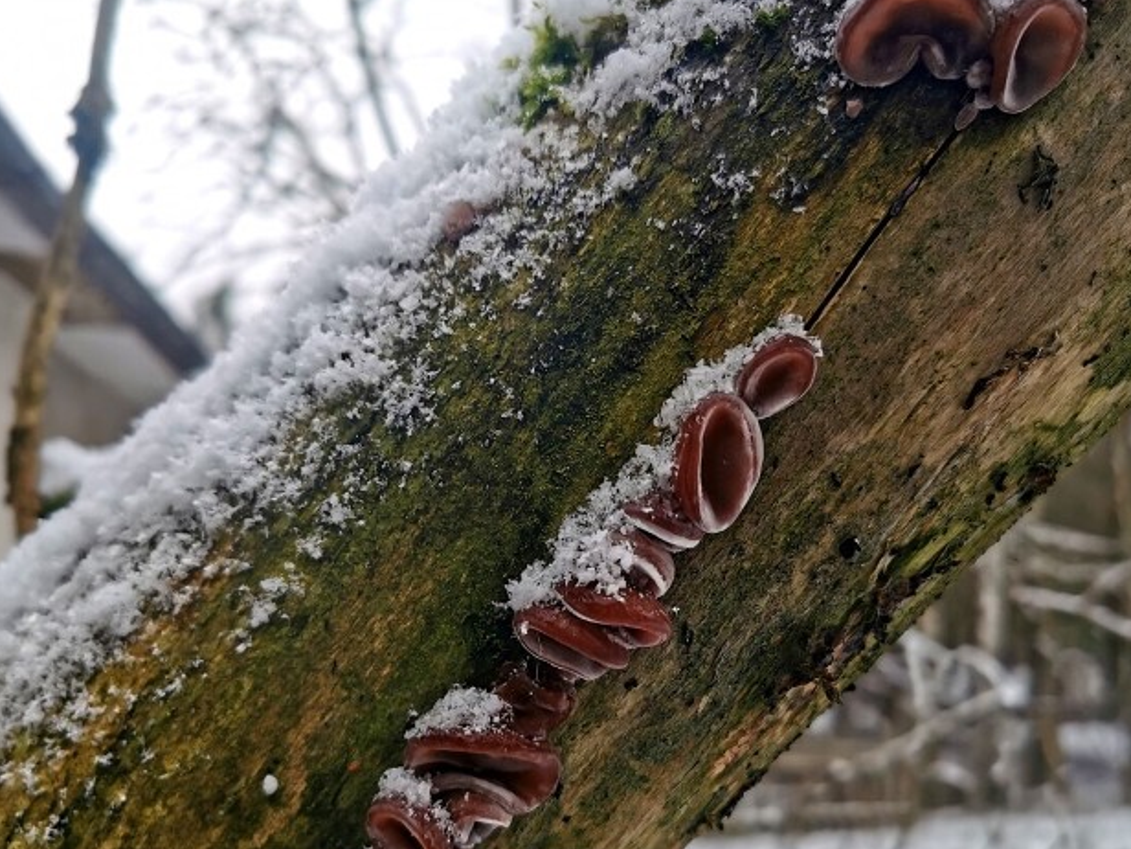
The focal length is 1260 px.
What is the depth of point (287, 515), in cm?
35.4
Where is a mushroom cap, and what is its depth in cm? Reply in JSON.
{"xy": [915, 28], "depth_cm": 32.4}
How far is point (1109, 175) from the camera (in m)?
0.340
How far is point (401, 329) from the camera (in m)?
0.361
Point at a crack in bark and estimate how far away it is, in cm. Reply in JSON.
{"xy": [878, 230], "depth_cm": 34.0}
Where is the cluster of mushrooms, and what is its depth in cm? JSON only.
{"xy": [985, 32], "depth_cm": 32.2}
